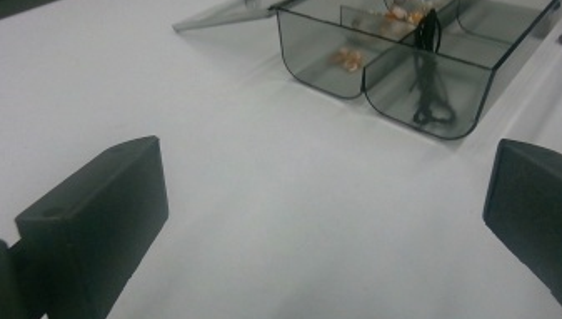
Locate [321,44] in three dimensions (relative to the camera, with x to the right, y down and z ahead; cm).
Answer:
(2.2, -6.3, 19.7)

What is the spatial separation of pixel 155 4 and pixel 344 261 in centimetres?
32.7

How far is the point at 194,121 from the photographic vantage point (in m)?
0.212

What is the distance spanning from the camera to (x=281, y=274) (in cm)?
13.5

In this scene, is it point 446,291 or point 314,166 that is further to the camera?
point 314,166

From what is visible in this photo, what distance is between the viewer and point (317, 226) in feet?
0.490

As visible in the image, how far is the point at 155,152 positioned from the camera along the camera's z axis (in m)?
0.088

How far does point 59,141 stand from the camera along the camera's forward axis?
0.688 feet

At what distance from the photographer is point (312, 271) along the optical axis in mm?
135

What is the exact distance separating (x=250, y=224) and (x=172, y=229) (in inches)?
1.31

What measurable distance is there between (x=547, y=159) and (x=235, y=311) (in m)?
0.104

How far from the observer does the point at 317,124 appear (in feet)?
0.652

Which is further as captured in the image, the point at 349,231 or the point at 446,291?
the point at 349,231

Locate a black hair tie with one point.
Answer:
(429, 79)

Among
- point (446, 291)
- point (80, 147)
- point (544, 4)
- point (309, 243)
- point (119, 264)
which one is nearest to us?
point (119, 264)

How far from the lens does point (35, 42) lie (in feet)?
1.038

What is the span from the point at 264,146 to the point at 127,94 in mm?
110

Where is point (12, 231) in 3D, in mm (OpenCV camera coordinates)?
(-117, 31, 164)
